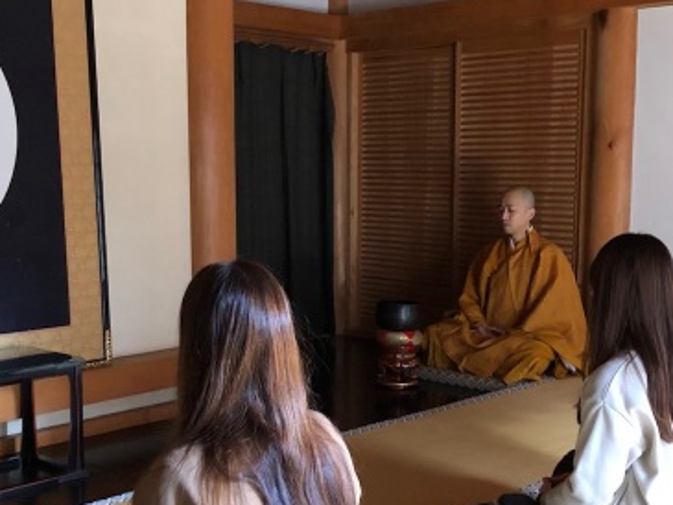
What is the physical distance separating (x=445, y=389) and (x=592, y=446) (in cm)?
279

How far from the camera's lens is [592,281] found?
2.25 metres

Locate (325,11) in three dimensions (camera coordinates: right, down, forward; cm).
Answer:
(-7, -153, 645)

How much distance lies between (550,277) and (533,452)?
66.4 inches

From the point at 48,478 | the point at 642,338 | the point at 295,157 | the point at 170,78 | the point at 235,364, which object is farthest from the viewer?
the point at 295,157

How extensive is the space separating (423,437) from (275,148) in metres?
2.66

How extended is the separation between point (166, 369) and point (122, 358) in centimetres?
19

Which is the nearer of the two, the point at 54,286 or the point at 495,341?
the point at 54,286

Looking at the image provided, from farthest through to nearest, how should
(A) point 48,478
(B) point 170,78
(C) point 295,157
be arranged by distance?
1. (C) point 295,157
2. (B) point 170,78
3. (A) point 48,478

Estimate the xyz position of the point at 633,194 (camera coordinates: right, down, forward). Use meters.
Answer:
(1.57, -0.30, 5.34)

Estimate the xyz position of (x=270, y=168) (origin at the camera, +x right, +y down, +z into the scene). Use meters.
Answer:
(-0.40, -0.50, 6.04)

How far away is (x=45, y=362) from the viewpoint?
11.5 feet

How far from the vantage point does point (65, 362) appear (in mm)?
3528

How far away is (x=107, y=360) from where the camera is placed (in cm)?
413

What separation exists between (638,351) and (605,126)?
10.9 feet

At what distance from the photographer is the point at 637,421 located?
2.19 metres

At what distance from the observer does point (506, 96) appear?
5.77 meters

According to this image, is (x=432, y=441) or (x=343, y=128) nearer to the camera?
(x=432, y=441)

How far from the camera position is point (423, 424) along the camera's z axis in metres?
4.10

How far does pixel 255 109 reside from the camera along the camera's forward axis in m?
5.93

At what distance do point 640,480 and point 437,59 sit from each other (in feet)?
13.7

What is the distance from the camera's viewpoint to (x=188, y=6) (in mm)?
4435
